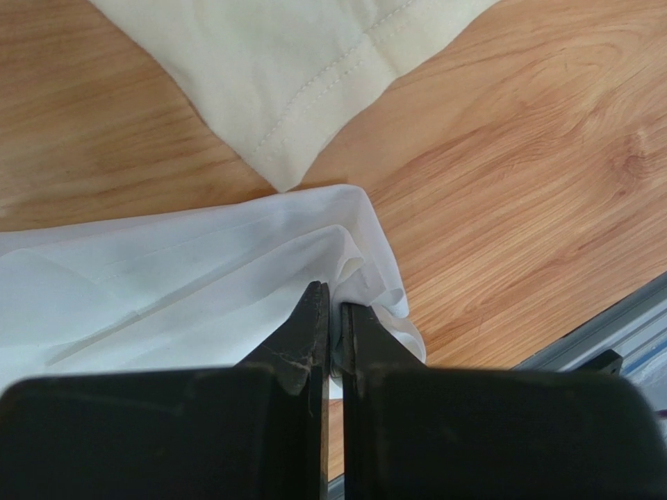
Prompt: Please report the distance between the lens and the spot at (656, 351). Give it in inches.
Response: 14.8

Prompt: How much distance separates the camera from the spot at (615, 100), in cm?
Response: 19.4

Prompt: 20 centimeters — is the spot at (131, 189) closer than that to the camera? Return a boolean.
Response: True

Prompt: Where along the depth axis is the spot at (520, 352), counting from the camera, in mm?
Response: 269

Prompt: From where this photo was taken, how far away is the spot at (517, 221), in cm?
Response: 20.5

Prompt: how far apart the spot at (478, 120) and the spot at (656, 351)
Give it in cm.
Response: 33.8

